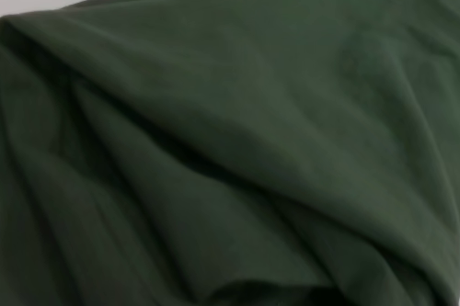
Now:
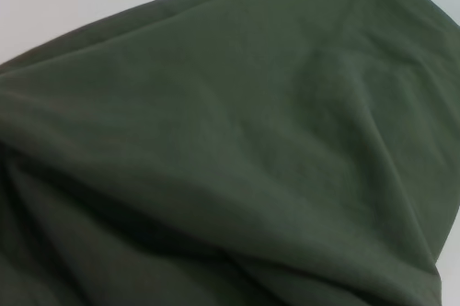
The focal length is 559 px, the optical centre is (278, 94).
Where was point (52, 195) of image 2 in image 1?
[116, 112]
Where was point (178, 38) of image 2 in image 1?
[228, 3]
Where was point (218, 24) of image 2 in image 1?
out of view
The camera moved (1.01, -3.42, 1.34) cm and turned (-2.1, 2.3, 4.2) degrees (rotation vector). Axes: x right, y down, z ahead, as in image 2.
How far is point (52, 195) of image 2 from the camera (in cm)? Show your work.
Same point in image 1: (116, 112)
Lens distortion: small
Without the rotation = (116, 112) rotated by (2.1, -2.3, -4.2) degrees = (93, 104)
Parallax in y = 104 - 195 = -91 px
Pixels from centre = 104 - 94 = 10 px
Depth = (focal length * move down - pixels from centre * move ahead) / parallax = (559 * (-3.42) - 10 * 1.34) / (-91) = (-1911.78 - 13.4) / (-91) = -1925.18 / (-91) = 21.2 cm
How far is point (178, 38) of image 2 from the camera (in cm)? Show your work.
Same point in image 1: (228, 3)
Lens distortion: small
Without the rotation = (228, 3) rotated by (2.1, -2.3, -4.2) degrees = (198, -14)
Parallax in y = -14 - 38 = -52 px
Pixels from centre = -14 - 94 = -108 px
Depth = (focal length * move down - pixels from centre * move ahead) / parallax = (559 * (-3.42) - (-108) * 1.34) / (-52) = (-1911.78 - (-144.72)) / (-52) = -1767.06 / (-52) = 34.0 cm
